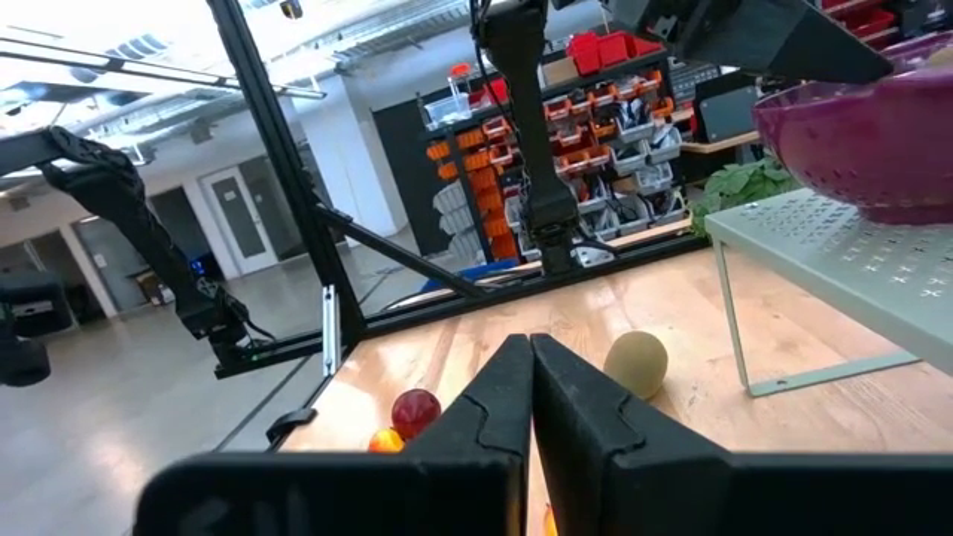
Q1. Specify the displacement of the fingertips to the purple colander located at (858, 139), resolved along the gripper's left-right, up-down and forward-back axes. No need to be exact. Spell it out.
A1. right: fifteen centimetres, up: four centimetres, forward: eleven centimetres

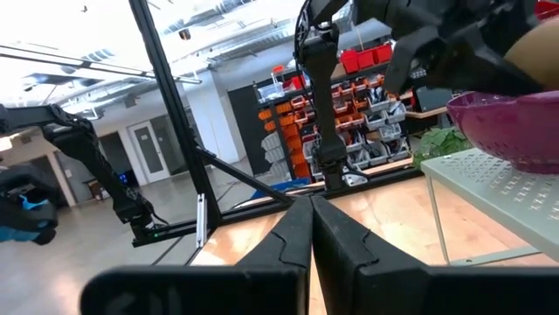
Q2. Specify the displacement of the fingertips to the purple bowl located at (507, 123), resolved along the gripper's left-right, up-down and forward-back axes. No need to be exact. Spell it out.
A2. right: sixteen centimetres, up: one centimetre, forward: eleven centimetres

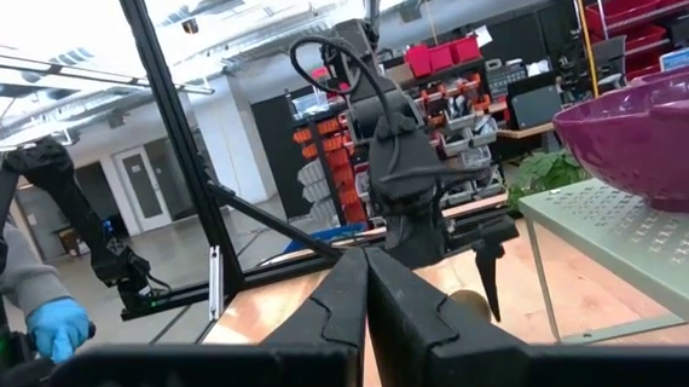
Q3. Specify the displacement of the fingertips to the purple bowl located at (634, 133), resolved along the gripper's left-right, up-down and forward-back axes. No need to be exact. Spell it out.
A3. right: fifteen centimetres, up: two centimetres, forward: eleven centimetres

